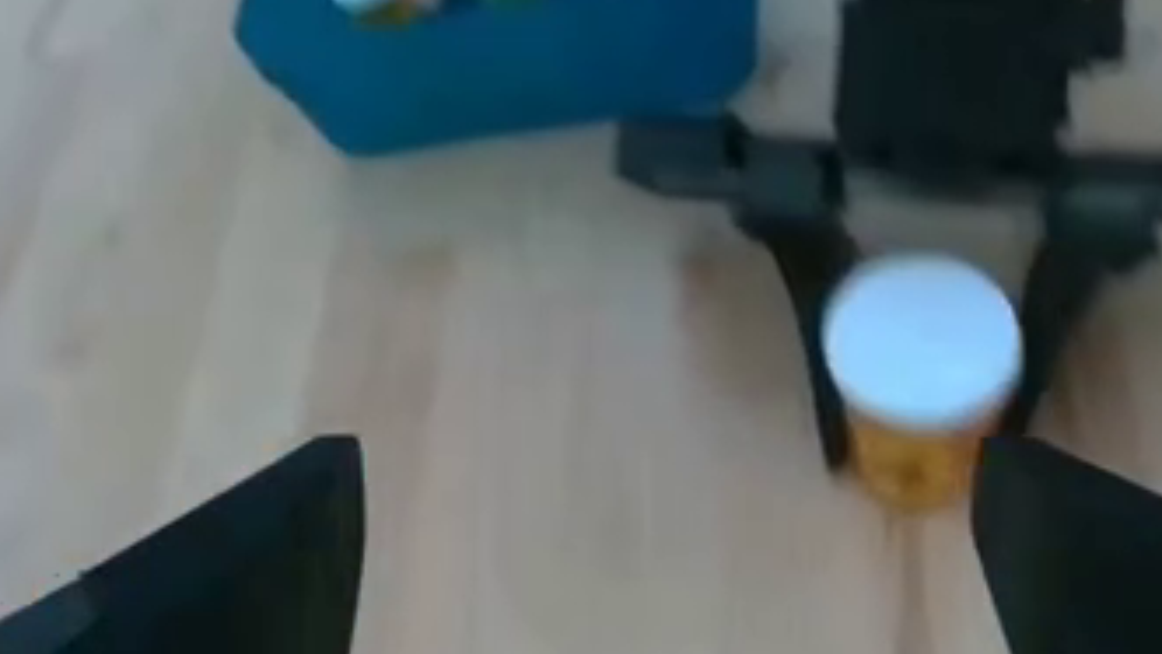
answer left or right: which way must the white cap at (918, 330) move to be horizontally centred in the image?
Left.
Is the white cap at (918, 330) skinnier than 4 in?
Yes.
